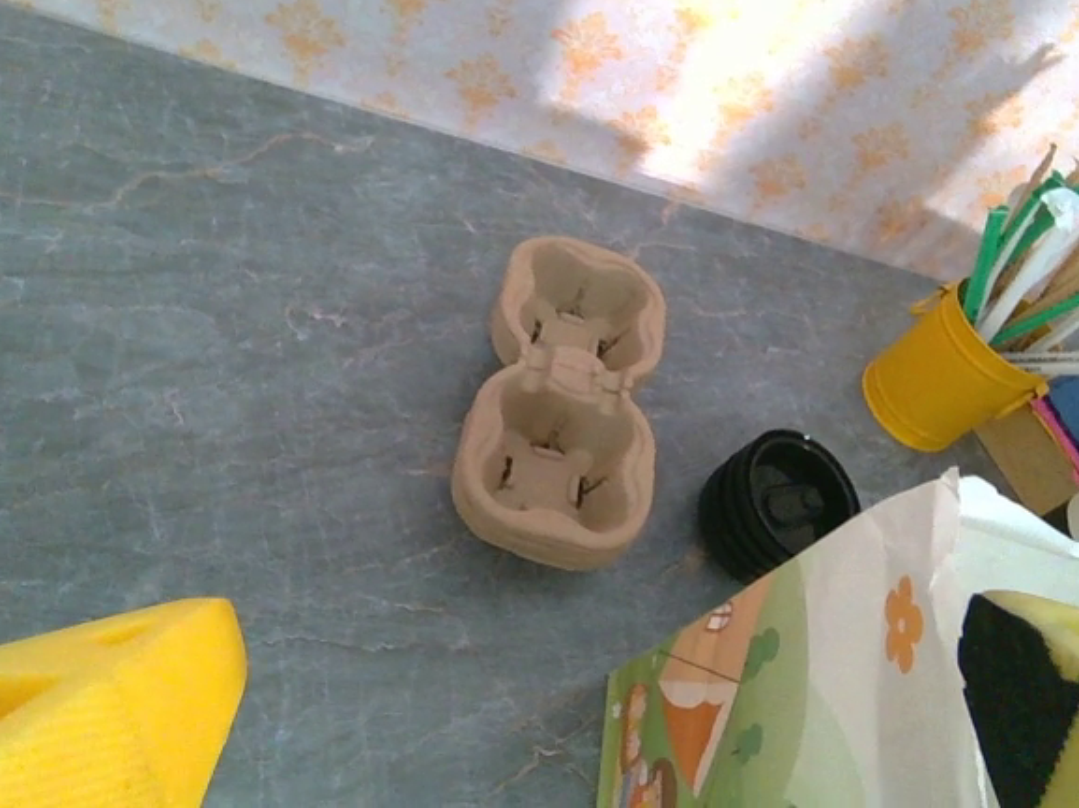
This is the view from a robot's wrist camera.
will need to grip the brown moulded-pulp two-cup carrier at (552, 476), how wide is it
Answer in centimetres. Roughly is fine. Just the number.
9
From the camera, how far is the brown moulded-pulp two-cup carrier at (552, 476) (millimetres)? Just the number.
434
